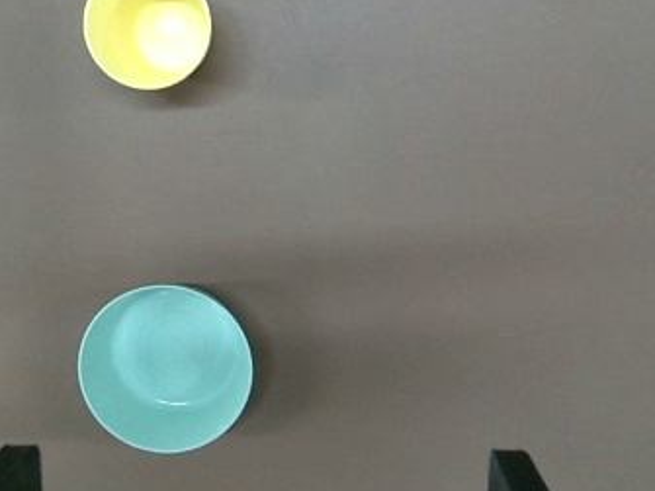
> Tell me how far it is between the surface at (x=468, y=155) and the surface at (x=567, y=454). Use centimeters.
24.1 centimetres
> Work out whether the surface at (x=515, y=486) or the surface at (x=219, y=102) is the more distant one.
The surface at (x=219, y=102)
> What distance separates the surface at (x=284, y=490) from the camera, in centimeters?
59.3 centimetres
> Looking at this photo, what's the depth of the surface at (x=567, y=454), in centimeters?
59.0 centimetres
